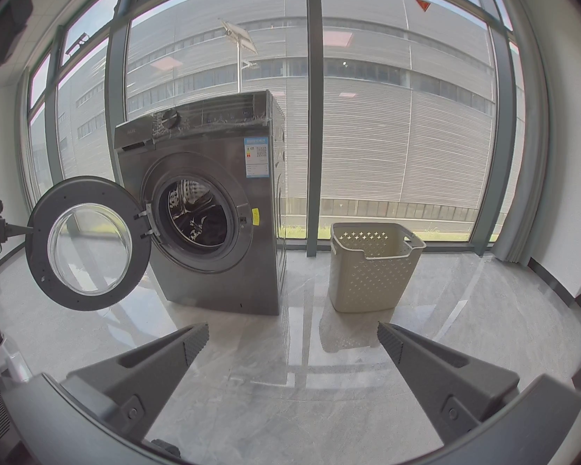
Operator: Which object, the machine at (205, 202) or the point at (338, 202), has more distance to the camera?
Robot: The point at (338, 202).
Operator: Let me know the depth of the point at (450, 220). Use mm.
Robot: About 1148 mm.
Operator: I need to know which is nearer the camera, the point at (193, 261) or the point at (357, 101).
Robot: The point at (193, 261).
Operator: What distance is the point at (292, 307) from the camera at? Use mm.
Robot: About 813 mm.
Operator: Determine whether the point at (315, 221) is positioned at a distance of less than 700 mm from the camera. (Y/N)
Robot: N.
Operator: I'd like the distance from the camera to the point at (372, 233). Use mm.
Robot: About 850 mm.
Operator: What's the distance between the point at (338, 202) and the machine at (205, 202)? Use mm.
Robot: About 810 mm.
Operator: what is distance between the point at (315, 221) and the point at (372, 233)
Use mm.
Robot: About 361 mm.
